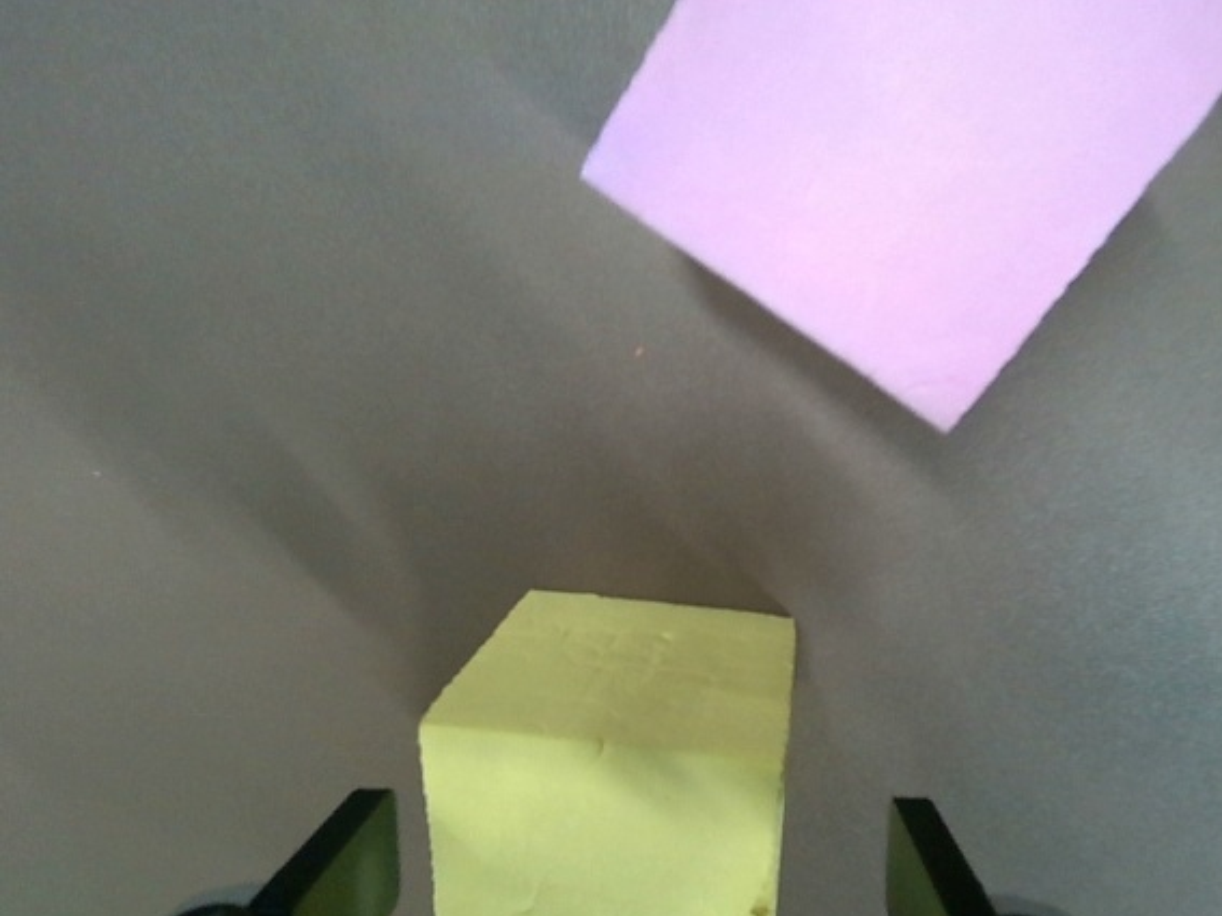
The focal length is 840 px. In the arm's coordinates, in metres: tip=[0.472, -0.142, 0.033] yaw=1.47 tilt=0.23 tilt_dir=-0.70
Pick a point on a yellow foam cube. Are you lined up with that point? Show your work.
Yellow foam cube: pixel (608, 813)
Going straight down, the gripper lands at: (643, 839)
Offset right in the picture: about -0.002 m
Offset up in the picture: about 0.019 m
Picture right, in the arm's axes = (cos(yaw), sin(yaw)) = (cos(1.47), sin(1.47)) = (0.101, 0.995)
Picture up, in the arm's axes = (-sin(yaw), cos(yaw)) = (-0.995, 0.101)
Move = offset right * picture right + offset up * picture up = -0.002 * (0.101, 0.995) + 0.019 * (-0.995, 0.101) = (-0.019, 0.000) m
Target = tip + move = (0.472, -0.142) + (-0.019, 0.000) = (0.453, -0.142) m
Distance to move = sqrt((-0.019)^2 + 0.000^2) = 0.019 m
Lined up (within 0.02 m)? 0.019 < 0.02, so yes
